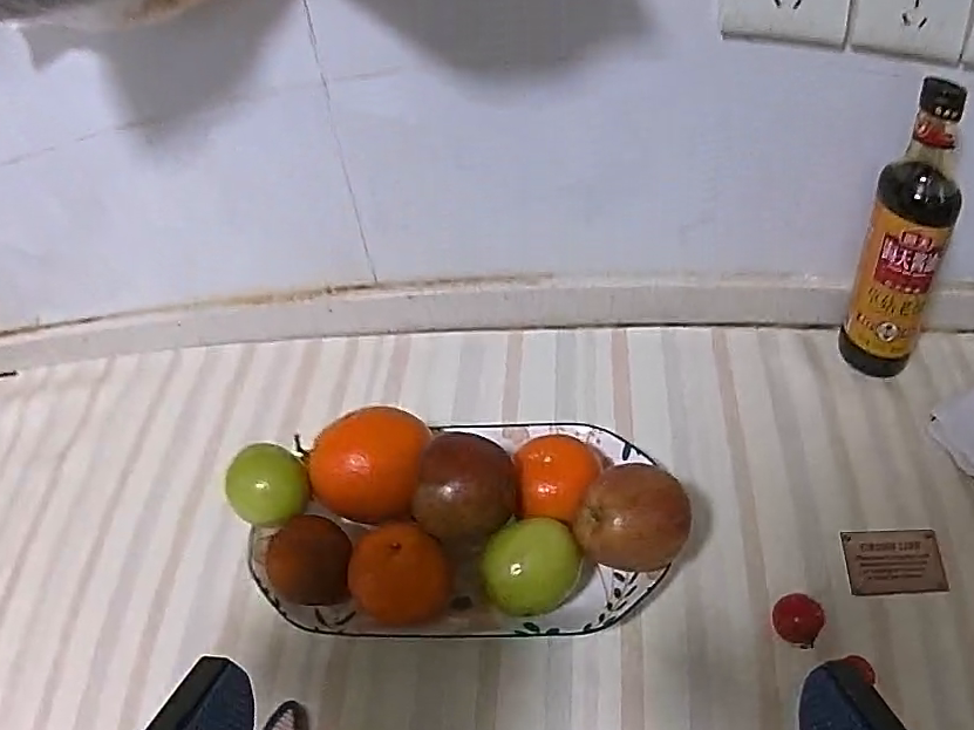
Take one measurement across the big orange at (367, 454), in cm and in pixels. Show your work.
Real size ≈ 7.2 cm
Opposite edges: (350, 519), (381, 406)
Size in the image = sqrt((381 - 350)^2 + (519 - 406)^2) = 117 px
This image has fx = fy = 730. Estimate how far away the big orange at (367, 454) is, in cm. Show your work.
Distance from the camera = focal length * real size / size in the image = 730 * 7.2 / 117 = 44.9 cm
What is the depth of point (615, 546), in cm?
38.6
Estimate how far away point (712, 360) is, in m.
0.553
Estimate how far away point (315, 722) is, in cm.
40.2
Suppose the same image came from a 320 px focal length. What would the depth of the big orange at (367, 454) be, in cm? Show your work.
Distance from the camera = focal length * real size / size in the image = 320 * 7.2 / 117 = 19.7 cm
